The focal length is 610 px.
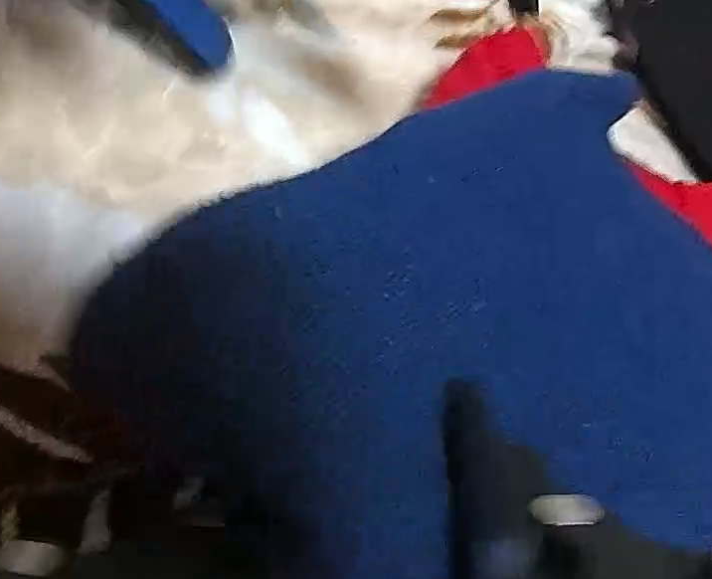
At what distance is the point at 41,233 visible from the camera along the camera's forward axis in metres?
0.124

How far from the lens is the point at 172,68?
16.6 centimetres

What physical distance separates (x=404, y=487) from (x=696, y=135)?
0.333 m

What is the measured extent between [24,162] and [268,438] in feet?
0.287

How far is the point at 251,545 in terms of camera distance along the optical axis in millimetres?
83

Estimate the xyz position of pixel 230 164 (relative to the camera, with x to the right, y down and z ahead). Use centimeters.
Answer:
(-3.5, -3.4, 16.5)

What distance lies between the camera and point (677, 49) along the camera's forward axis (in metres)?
0.343

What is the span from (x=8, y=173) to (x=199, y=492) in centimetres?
8.5

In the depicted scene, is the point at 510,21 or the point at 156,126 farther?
the point at 510,21

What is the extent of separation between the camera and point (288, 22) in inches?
8.50

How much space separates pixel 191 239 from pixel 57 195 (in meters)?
0.041

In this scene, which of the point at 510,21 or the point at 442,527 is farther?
the point at 510,21

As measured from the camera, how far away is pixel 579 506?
83 mm

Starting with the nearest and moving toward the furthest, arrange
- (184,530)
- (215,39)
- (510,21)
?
(184,530), (215,39), (510,21)

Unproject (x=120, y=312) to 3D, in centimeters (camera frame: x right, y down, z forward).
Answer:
(-4.5, 0.5, 11.3)

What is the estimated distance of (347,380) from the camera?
10.9 centimetres

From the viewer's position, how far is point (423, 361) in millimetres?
117

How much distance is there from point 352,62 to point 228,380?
15.7 cm

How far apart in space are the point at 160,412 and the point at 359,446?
0.037 metres

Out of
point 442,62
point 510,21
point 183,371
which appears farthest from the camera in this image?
point 510,21

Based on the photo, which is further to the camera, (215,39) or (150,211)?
(215,39)

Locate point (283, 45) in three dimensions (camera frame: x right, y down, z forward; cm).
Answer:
(-2.6, -8.7, 20.6)

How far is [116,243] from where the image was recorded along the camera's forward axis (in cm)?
13.5
